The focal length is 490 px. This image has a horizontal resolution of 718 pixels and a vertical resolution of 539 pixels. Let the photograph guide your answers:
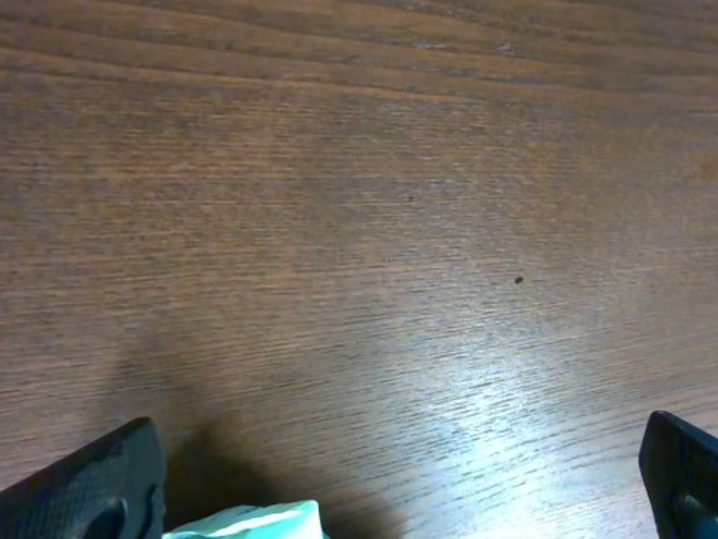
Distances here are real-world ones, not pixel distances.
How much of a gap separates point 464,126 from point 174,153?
0.279 ft

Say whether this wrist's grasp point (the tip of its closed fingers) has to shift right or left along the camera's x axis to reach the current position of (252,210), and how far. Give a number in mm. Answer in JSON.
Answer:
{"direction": "left", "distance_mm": 38}

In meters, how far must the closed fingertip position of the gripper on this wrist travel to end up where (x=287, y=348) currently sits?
0.07

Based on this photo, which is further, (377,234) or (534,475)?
(534,475)

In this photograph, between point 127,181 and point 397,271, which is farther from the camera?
point 397,271

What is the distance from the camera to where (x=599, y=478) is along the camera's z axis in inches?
8.67

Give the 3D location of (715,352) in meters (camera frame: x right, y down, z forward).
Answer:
(0.171, 0.040, 0.217)

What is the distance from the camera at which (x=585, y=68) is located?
0.15 meters

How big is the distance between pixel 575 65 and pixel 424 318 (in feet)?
0.32

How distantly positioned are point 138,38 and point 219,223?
1.94 inches

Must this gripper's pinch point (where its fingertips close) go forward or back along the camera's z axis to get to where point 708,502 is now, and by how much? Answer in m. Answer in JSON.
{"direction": "back", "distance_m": 0.026}

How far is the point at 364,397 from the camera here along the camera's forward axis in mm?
172

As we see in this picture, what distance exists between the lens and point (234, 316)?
151 mm

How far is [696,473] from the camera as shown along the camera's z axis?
72 mm

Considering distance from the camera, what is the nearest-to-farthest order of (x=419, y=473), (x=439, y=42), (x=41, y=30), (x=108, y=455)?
(x=108, y=455) < (x=41, y=30) < (x=439, y=42) < (x=419, y=473)

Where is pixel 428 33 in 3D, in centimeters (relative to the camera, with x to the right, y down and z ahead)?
(2.0, -6.9, 14.0)

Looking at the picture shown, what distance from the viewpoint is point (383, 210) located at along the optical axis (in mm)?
152

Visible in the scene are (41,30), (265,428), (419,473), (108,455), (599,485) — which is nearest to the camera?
(108,455)

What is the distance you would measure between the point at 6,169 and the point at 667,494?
0.524ft

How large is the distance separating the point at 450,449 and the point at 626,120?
0.14 meters

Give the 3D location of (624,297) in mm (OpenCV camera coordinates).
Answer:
(109, 11, 190)

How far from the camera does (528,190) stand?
0.537 ft

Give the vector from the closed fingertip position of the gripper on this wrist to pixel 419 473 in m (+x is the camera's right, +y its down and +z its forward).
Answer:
(0.016, 0.046, 0.094)

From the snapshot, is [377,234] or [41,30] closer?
[41,30]

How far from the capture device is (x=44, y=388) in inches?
5.62

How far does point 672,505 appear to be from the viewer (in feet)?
0.26

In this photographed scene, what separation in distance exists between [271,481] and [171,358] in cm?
5.8
